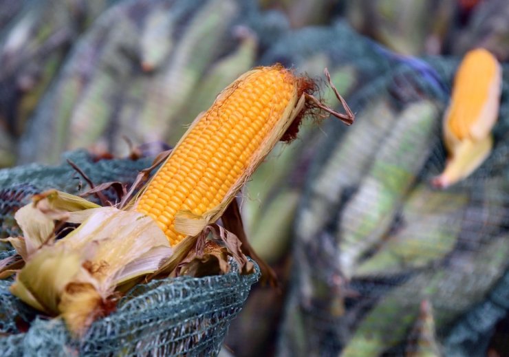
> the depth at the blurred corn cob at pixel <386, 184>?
0.984 metres
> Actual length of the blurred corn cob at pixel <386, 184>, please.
0.217 metres
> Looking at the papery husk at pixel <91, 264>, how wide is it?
0.082 metres
